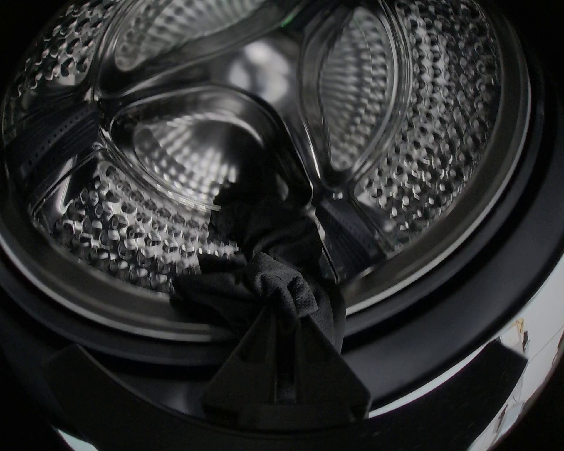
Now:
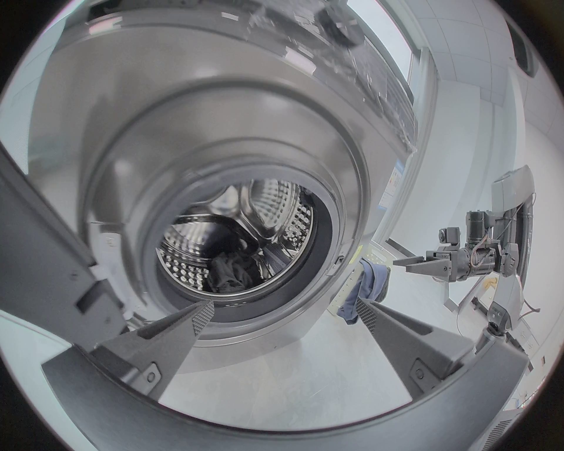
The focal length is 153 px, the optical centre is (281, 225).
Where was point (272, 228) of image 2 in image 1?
[345, 170]
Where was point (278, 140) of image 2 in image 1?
out of view
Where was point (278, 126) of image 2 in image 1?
out of view
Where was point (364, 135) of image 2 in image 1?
out of view
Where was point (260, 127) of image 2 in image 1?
out of view
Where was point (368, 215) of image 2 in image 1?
out of view
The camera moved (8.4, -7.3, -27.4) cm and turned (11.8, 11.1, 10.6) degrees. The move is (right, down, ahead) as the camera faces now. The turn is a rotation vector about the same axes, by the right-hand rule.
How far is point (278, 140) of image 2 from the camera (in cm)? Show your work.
Match in image 1: out of view, so can't triangulate
Depth by eye ≈ 13.9 cm
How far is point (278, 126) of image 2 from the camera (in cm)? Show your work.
Match in image 1: out of view, so can't triangulate
Depth by eye ≈ 13.1 cm
